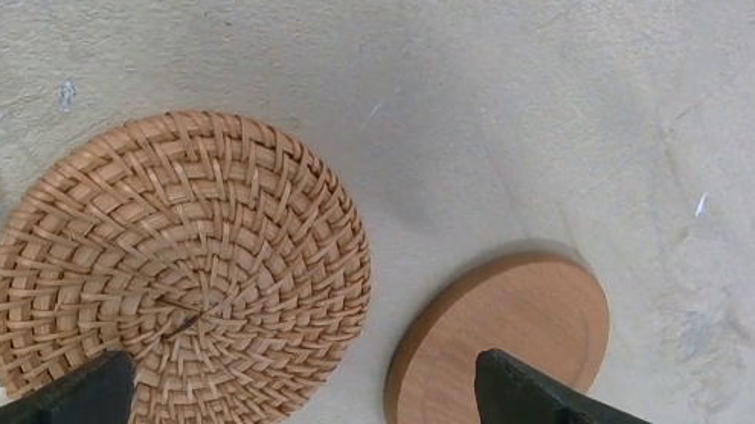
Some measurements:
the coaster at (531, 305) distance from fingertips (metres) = 0.092
